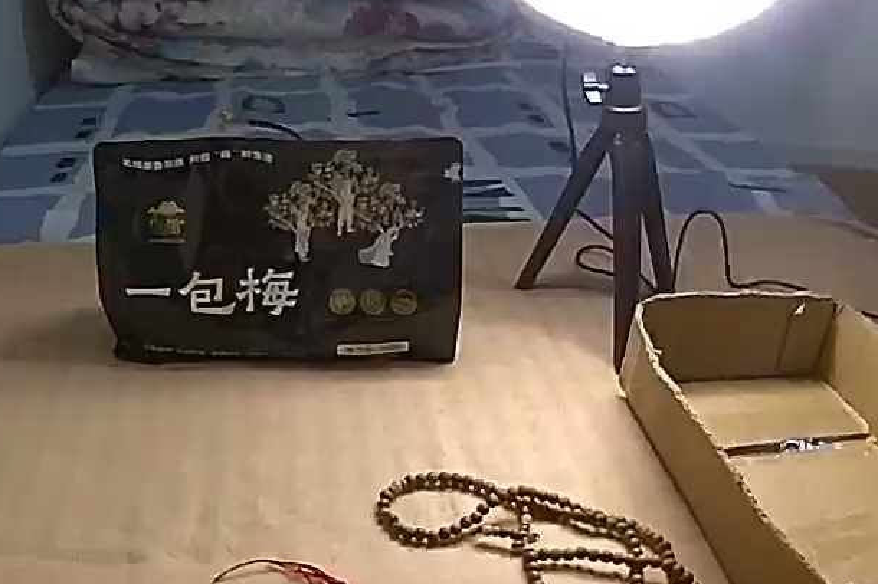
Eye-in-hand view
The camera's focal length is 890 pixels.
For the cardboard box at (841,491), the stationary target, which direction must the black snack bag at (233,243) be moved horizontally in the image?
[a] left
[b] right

b

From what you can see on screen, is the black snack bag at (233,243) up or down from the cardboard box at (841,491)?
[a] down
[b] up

b

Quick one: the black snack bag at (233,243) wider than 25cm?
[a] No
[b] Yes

a

